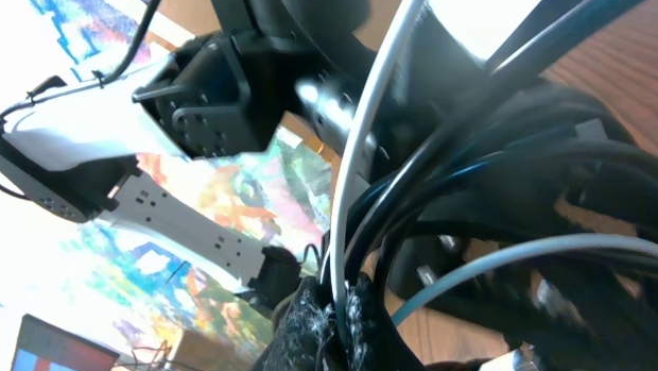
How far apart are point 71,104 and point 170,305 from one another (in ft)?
3.661

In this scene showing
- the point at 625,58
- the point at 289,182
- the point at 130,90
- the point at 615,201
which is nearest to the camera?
the point at 615,201

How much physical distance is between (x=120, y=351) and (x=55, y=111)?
1251 millimetres

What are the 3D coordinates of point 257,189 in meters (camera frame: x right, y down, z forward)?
(-0.231, 0.014, 1.113)

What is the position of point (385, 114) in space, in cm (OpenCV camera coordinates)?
(2.0, -2.5, 12.1)

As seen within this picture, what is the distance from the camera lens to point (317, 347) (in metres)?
0.061

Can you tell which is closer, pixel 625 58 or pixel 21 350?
pixel 625 58

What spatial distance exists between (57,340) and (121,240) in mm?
412

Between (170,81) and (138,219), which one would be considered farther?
(138,219)

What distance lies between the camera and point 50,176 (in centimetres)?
29.8

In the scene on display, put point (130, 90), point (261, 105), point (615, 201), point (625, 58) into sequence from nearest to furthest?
point (615, 201) → point (261, 105) → point (130, 90) → point (625, 58)

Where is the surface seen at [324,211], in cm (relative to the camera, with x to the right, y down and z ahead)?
(-1.6, 8.3, 113.2)

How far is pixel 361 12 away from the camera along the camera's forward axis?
0.156m

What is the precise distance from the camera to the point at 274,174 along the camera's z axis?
1082mm

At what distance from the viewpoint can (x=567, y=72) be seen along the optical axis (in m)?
0.402

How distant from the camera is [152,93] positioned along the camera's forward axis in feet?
0.634

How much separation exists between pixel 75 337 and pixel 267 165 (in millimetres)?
865

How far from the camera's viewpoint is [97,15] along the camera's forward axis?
96.8 centimetres

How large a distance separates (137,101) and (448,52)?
6.89 inches

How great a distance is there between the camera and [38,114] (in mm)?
253

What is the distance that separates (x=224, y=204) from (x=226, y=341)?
0.535 meters

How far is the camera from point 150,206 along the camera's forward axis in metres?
0.399

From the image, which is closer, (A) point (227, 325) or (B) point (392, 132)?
(B) point (392, 132)
